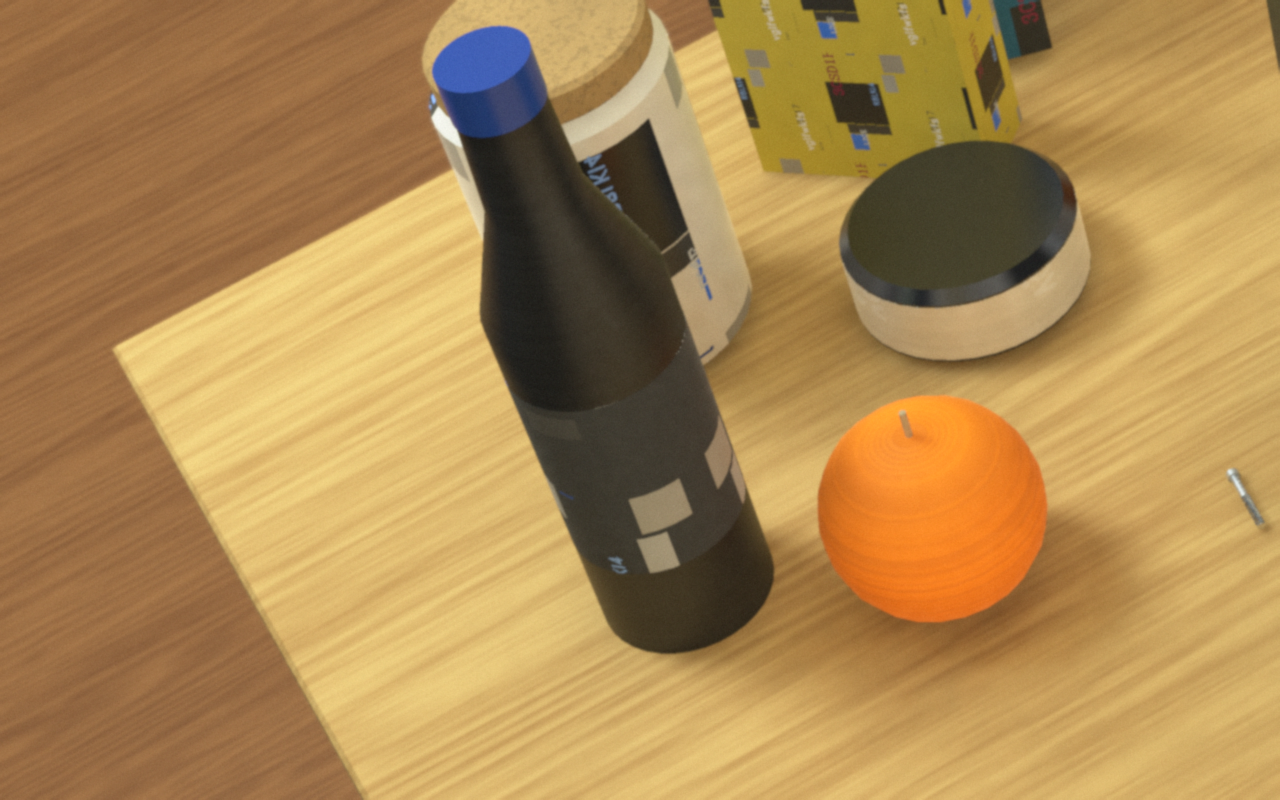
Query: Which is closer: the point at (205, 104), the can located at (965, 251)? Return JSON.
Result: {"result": "can located at (965, 251)"}
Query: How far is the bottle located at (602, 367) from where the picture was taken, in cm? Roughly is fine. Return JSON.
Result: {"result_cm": 99}
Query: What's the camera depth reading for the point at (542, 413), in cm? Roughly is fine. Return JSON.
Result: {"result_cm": 101}
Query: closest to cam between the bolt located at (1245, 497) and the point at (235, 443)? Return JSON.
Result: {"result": "bolt located at (1245, 497)"}
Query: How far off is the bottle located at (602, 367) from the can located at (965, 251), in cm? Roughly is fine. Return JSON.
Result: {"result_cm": 19}
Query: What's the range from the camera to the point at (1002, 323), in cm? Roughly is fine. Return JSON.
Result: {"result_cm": 112}
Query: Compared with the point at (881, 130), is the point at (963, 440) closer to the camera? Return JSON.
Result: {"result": true}
